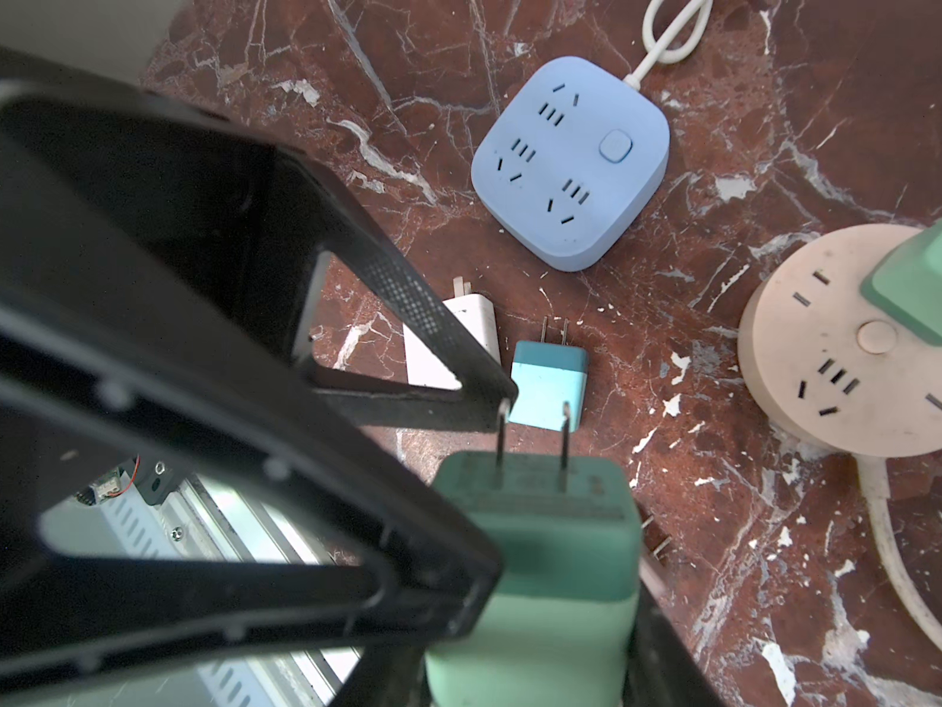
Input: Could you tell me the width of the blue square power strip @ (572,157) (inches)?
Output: approximately 4 in
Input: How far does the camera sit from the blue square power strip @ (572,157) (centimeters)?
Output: approximately 23 cm
